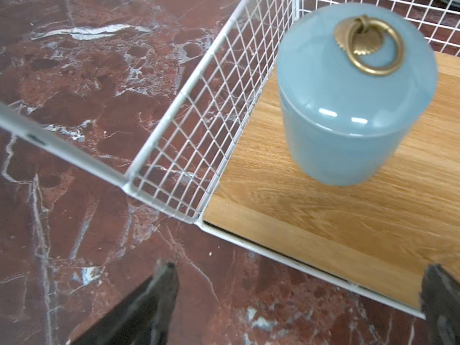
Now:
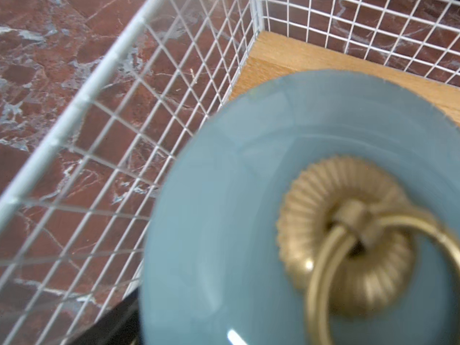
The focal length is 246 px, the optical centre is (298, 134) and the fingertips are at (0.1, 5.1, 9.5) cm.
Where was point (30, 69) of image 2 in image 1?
[144, 48]
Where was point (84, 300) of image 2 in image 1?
[192, 175]
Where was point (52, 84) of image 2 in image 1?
[159, 57]
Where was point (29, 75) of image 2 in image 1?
[144, 52]
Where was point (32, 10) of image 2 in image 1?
[143, 14]
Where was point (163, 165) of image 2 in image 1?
[234, 104]
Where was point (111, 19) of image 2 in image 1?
[194, 18]
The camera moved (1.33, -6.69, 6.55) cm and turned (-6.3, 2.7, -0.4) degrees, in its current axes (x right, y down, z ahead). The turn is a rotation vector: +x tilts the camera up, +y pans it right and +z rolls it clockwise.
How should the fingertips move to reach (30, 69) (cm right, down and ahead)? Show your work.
Match in image 1: (144, 48)
Lens distortion: small
Corrected for the turn = (144, 48) rotated by (6.3, -2.7, 0.4) degrees = (120, 12)
Parallax in x = 120 - 30 = 90 px
Pixels from centre = 120 - 298 = -178 px
Depth = (focal length * move right - pixels from centre * move ahead) / parallax = (246 * 1.33 - (-178) * 6.55) / 90 = (327.18 - (-1165.9)) / 90 = 1493.08 / 90 = 16.6 cm
Right of the camera ≈ -18.2 cm
Down from the camera ≈ -4.1 cm
Offset = (right, down, depth) - fingertips = (-18.2, -4.1, 16.6) - (0.1, 5.1, 9.5) = (-18.3, -9.2, 7.1) cm
Is that point where the fingertips would close? no
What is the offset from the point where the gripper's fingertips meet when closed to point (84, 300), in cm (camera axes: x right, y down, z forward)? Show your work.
Match in image 1: (192, 175)
Lens distortion: small
Corrected for the turn = (192, 175) rotated by (6.3, -2.7, 0.4) degrees = (179, 147)
Parallax in y = 147 - 300 = -153 px
Pixels from centre = 147 - 134 = 13 px
Depth = (focal length * move down - pixels from centre * move ahead) / parallax = (246 * (-6.69) - 13 * 6.55) / (-153) = (-1645.74 - 85.15) / (-153) = -1730.89 / (-153) = 11.3 cm
Right of the camera ≈ -9.8 cm
Down from the camera ≈ 7.1 cm
Offset = (right, down, depth) - fingertips = (-9.8, 7.1, 11.3) - (0.1, 5.1, 9.5) = (-9.9, 2.0, 1.8) cm
Is that point where the fingertips would close? no
